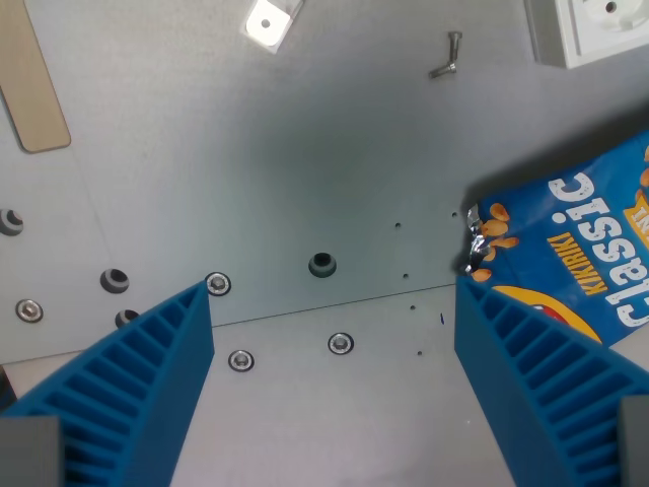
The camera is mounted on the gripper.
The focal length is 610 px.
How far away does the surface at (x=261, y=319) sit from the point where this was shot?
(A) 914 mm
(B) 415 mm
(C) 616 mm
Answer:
B
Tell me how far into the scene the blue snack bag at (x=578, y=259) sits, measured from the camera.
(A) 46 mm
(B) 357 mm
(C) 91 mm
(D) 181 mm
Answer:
B
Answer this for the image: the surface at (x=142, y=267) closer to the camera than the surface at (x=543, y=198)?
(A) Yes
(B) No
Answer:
B
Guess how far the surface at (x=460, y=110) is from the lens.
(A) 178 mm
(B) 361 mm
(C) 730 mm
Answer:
B
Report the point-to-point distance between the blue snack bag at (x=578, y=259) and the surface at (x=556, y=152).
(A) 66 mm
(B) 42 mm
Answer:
A
